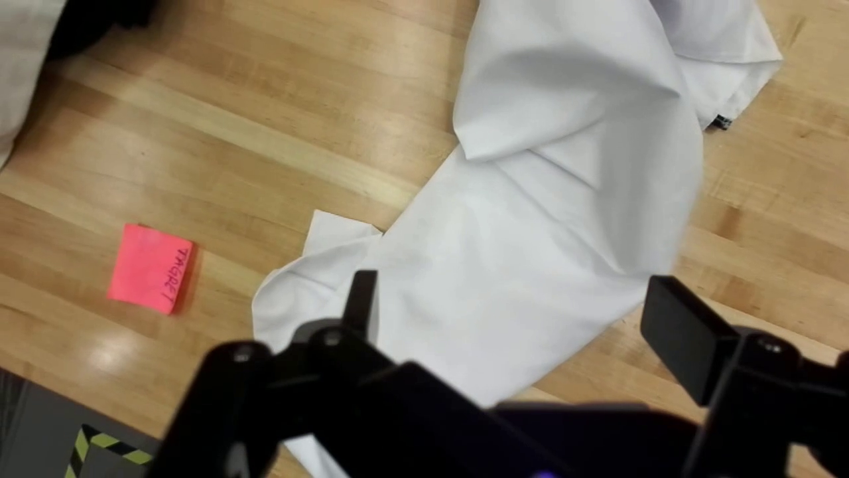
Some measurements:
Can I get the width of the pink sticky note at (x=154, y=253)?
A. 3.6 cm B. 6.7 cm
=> B.
